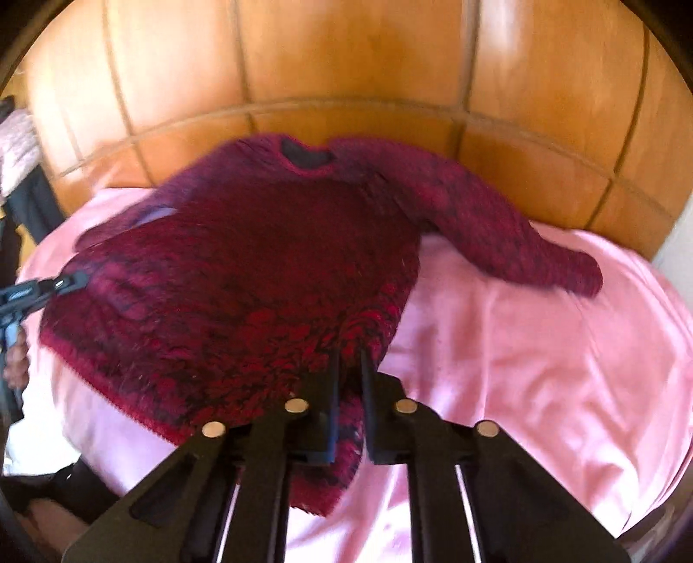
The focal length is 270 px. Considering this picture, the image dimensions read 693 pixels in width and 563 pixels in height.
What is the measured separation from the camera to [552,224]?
40.2 cm

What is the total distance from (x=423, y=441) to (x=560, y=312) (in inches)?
12.60

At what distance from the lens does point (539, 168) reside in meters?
0.338

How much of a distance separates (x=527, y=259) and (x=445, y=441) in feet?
0.977

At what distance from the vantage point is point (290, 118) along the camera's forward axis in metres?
0.386

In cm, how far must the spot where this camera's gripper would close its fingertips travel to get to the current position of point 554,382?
23.8

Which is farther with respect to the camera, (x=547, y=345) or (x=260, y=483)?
(x=547, y=345)

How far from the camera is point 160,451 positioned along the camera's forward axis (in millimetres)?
171

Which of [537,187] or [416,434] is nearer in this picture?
[416,434]

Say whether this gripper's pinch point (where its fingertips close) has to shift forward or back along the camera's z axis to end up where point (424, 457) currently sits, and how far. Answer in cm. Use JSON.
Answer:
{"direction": "back", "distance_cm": 7.2}

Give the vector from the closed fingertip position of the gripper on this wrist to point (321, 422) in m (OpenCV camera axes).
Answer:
(-0.008, 0.005, -0.052)

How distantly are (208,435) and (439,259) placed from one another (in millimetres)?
306

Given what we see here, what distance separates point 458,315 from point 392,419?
214 mm

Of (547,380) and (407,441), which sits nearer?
(407,441)

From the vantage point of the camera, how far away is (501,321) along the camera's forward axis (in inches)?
10.12

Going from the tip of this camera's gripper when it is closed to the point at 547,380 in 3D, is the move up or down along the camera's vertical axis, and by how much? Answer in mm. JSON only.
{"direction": "down", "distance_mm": 56}

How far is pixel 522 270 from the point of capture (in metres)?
0.276

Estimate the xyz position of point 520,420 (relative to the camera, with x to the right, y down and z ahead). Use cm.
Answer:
(16.1, 11.9, 18.5)

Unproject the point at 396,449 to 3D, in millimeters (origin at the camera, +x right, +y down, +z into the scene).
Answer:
(15, 45, 65)

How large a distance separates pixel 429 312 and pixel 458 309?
3.4 centimetres

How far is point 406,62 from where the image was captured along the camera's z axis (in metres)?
0.282

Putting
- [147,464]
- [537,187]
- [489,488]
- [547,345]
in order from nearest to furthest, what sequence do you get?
[489,488] → [147,464] → [547,345] → [537,187]

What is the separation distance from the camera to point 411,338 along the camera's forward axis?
248mm

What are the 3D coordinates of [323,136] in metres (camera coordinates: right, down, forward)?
(-0.035, -0.262, 0.404)

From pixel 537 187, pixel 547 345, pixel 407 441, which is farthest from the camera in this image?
pixel 537 187

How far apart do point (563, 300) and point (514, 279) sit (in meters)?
0.087

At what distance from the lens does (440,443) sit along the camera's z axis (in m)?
0.062
